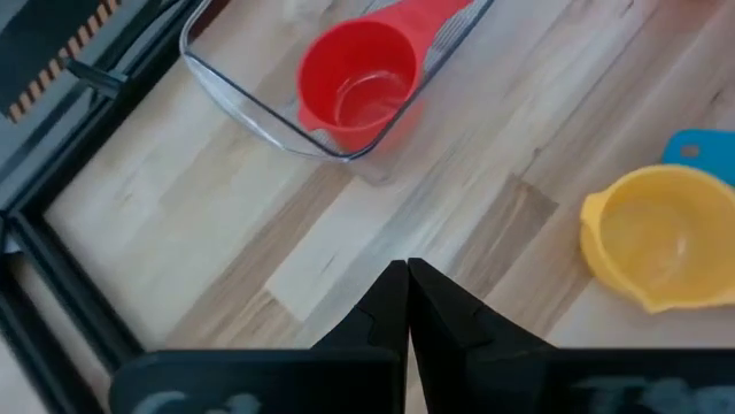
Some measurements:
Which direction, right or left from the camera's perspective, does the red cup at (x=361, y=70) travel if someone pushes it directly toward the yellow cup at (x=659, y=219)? right
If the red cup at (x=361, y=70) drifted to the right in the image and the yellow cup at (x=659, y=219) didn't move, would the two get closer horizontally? yes
